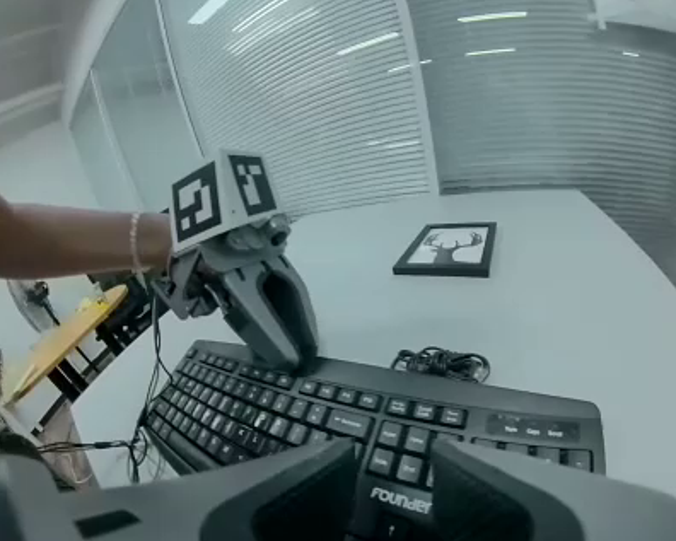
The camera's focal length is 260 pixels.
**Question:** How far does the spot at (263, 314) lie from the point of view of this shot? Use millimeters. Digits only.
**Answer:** 215

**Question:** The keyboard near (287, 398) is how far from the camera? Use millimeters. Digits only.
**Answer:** 203

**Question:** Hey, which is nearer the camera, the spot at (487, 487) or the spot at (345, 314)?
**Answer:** spot at (487, 487)

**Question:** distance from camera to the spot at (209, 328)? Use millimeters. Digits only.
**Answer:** 461

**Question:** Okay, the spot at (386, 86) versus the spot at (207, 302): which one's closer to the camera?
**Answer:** spot at (207, 302)

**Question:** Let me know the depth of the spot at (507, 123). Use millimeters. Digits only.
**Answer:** 610

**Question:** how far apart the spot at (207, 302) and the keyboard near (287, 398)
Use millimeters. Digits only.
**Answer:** 118

